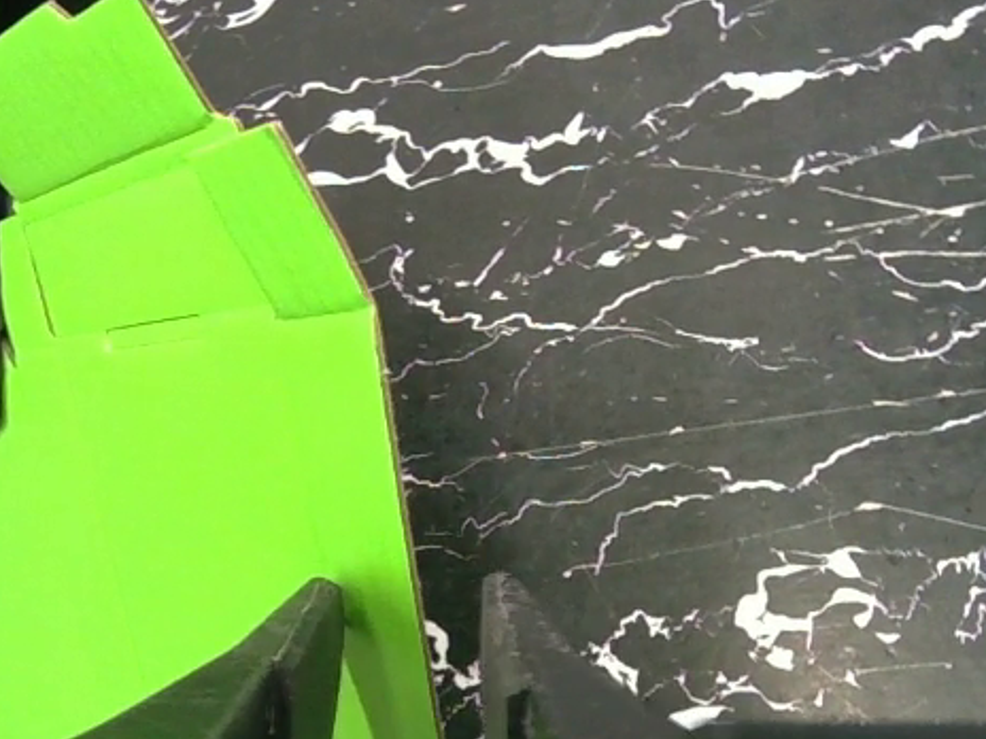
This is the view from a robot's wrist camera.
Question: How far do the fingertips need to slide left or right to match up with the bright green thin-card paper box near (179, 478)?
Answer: 4.3cm to the left

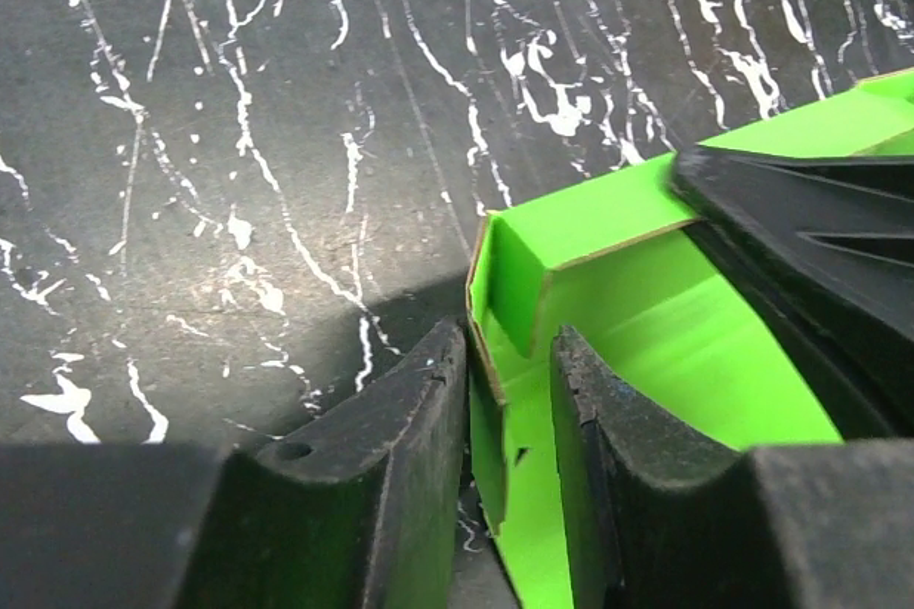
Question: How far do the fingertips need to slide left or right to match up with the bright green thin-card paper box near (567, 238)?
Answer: 1.4cm to the right

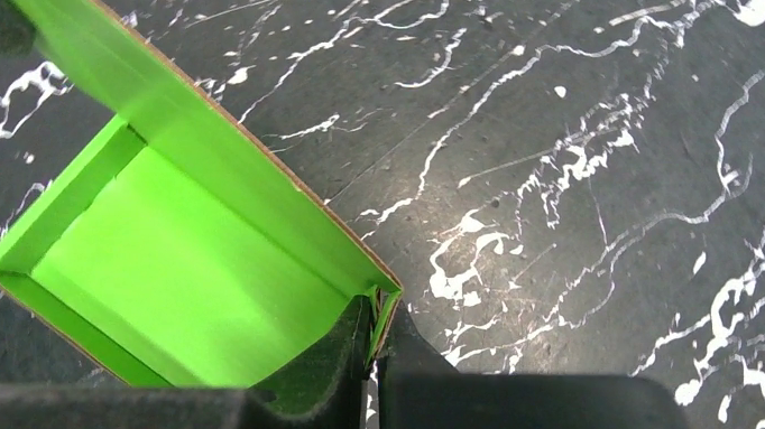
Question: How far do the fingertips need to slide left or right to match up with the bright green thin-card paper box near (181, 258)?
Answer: 8.7cm to the left

